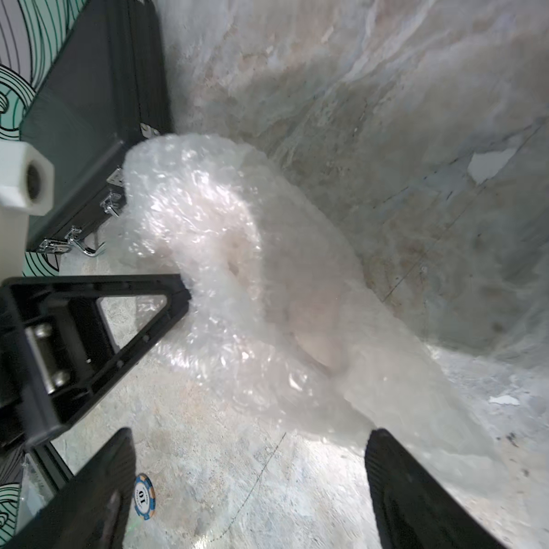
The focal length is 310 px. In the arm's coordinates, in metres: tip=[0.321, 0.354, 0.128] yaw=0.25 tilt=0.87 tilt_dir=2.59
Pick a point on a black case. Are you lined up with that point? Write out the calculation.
Black case: pixel (102, 94)
Spot straight below the gripper: (377, 380)
Offset right in the image ≈ -0.235 m
Offset up in the image ≈ 0.243 m
Image right, in the arm's axes = (cos(yaw), sin(yaw)) = (cos(0.25), sin(0.25)) = (0.969, 0.247)
Image up, in the arm's axes = (-sin(yaw), cos(yaw)) = (-0.247, 0.969)
Move = offset right × image right + offset up × image up = -0.235 × (0.969, 0.247) + 0.243 × (-0.247, 0.969) = (-0.288, 0.177) m
Target = tip + move = (0.321, 0.354) + (-0.288, 0.177) = (0.033, 0.531) m
Distance to move = √((-0.288)² + 0.177²) = 0.338 m
Lined up (within 0.02 m)? 0.338 ≥ 0.02, so no
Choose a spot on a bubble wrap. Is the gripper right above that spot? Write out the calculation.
Bubble wrap: pixel (252, 250)
Spot straight below the gripper: (377, 380)
Offset right in the image ≈ -0.015 m
Offset up in the image ≈ 0.062 m
Image right, in the arm's axes = (cos(yaw), sin(yaw)) = (cos(0.25), sin(0.25)) = (0.969, 0.247)
Image up, in the arm's axes = (-sin(yaw), cos(yaw)) = (-0.247, 0.969)
Move = offset right × image right + offset up × image up = -0.015 × (0.969, 0.247) + 0.062 × (-0.247, 0.969) = (-0.030, 0.056) m
Target = tip + move = (0.321, 0.354) + (-0.030, 0.056) = (0.291, 0.410) m
Distance to move = √((-0.030)² + 0.056²) = 0.064 m
Lined up (within 0.02 m)? 0.064 ≥ 0.02, so no
